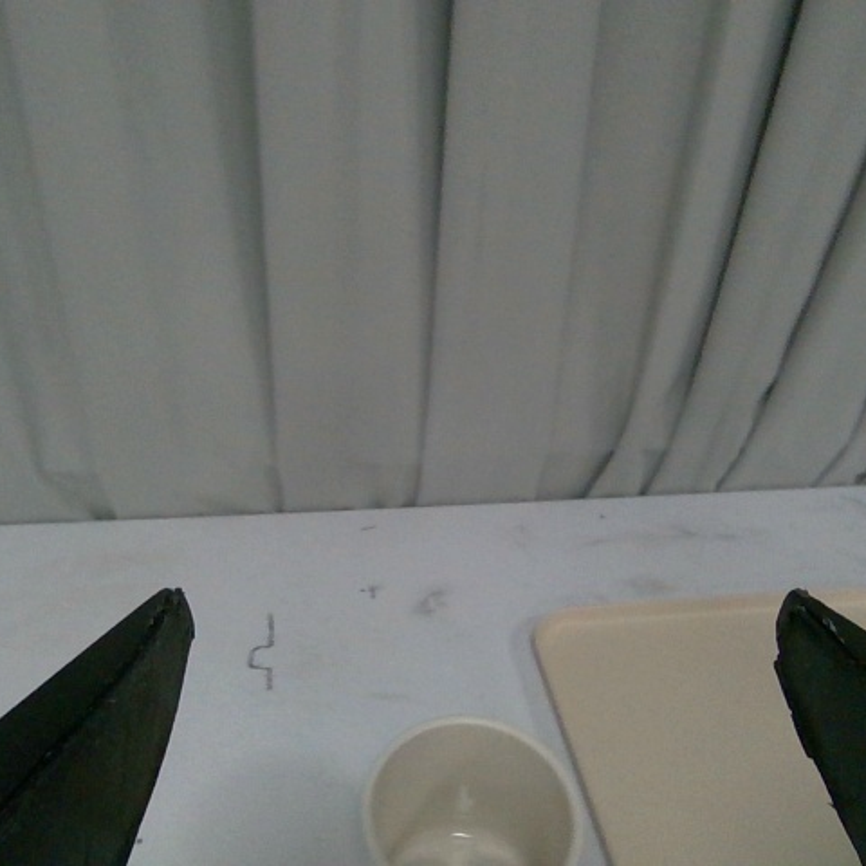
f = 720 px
Looking down the gripper's axis, the fingertips are behind the mug at (471, 805) by 15.0 centimetres.
To face the mug at (471, 805) head-on, the hand should translate 2.7 centimetres to the right and 27.9 centimetres down.
